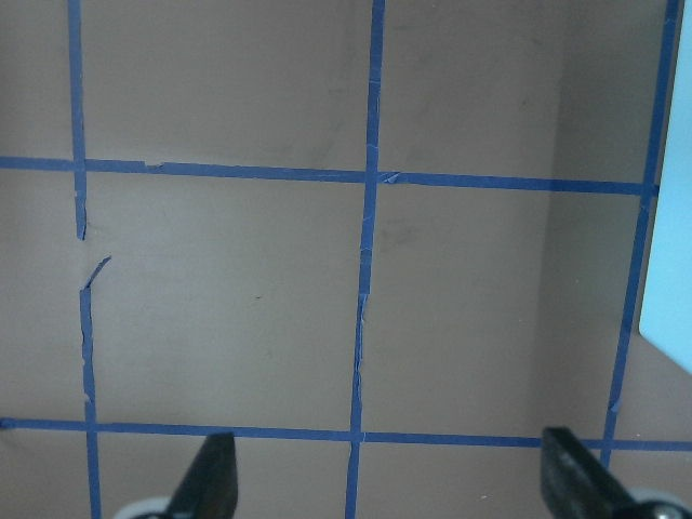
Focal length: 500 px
Where along the depth axis is pixel (275, 322), counting from the camera in cm? 45.3cm
Tell me the distance from the viewpoint to pixel (457, 116). Give it in cm. 41.8cm
From the camera, how far is pixel (127, 398) in cm? 46.7cm
In three-dimensional space, how far apart are pixel (457, 116) and pixel (118, 304) in cm? 33.7cm
Looking at this photo, what's the depth of pixel (380, 344) in cm? 45.8cm
Find the depth of pixel (118, 304). Give it in cm. 44.8cm
what depth is pixel (423, 343) at
Give it in cm. 45.8cm
From this vantage point, how far off is pixel (344, 351) in cm? 45.9cm
